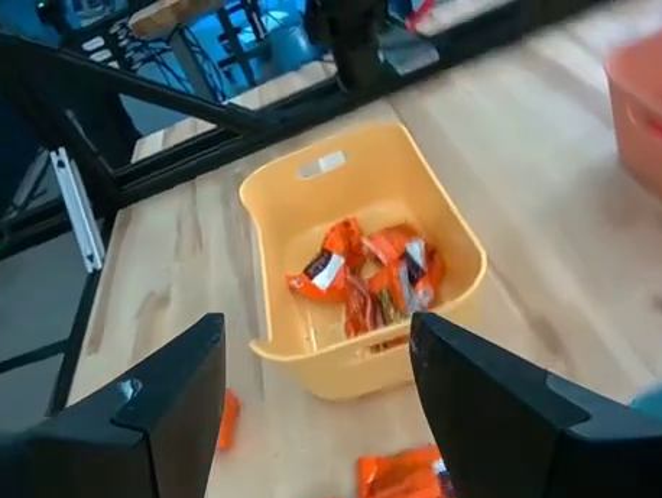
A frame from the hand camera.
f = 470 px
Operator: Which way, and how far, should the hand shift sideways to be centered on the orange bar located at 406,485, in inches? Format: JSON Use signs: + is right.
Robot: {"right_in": 2.1}
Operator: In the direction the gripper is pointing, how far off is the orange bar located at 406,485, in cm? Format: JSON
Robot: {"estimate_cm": 9.4}
